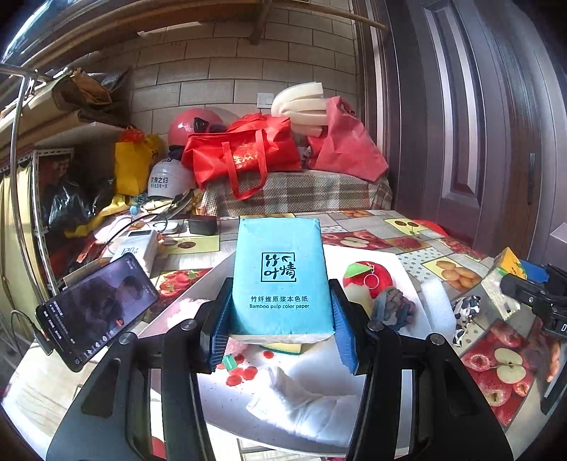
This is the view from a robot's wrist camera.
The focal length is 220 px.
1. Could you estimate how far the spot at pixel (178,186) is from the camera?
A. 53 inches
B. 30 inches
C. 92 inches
B. 30 inches
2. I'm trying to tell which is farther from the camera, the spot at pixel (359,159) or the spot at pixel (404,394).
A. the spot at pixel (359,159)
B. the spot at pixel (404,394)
A. the spot at pixel (359,159)
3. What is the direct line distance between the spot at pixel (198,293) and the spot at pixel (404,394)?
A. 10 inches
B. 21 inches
A. 10 inches
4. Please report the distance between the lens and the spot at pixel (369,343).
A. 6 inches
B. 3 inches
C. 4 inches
B. 3 inches
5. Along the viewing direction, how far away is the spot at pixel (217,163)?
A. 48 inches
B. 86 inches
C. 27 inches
C. 27 inches
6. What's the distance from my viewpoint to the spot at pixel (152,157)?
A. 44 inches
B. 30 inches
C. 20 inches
B. 30 inches
